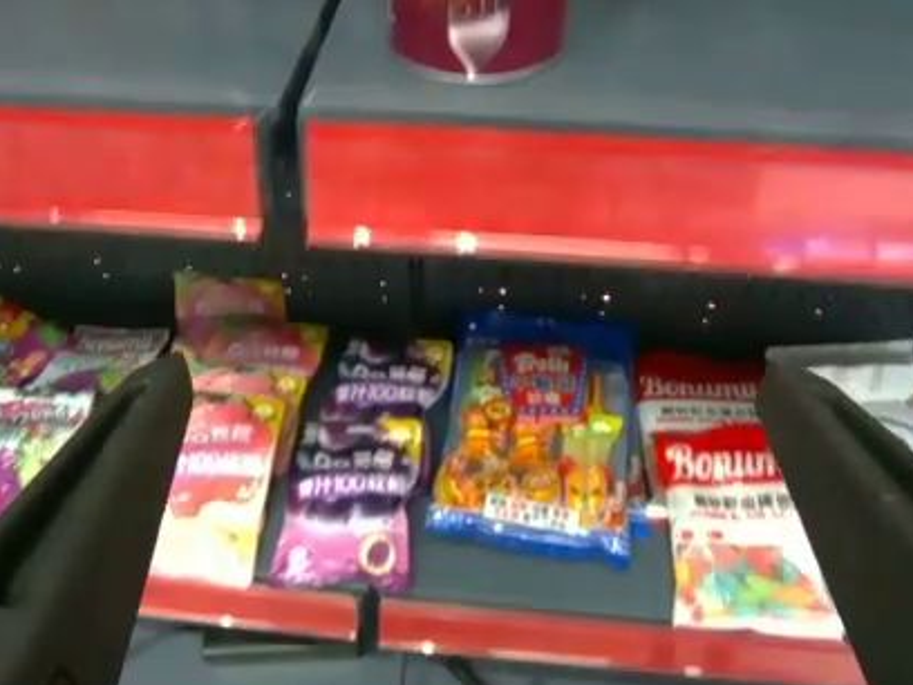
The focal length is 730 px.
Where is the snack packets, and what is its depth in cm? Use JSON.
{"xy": [526, 437], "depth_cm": 59.8}
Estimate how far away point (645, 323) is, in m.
0.691
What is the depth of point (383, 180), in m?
0.241
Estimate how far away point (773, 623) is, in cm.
54.1
